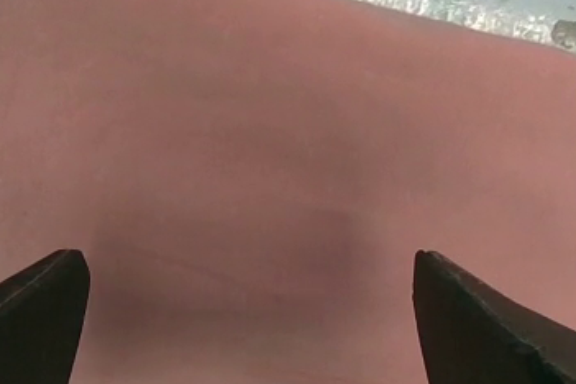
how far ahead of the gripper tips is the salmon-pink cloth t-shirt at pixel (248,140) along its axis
0.037m
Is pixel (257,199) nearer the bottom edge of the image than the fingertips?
no
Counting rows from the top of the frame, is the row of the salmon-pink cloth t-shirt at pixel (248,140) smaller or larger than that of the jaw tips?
smaller
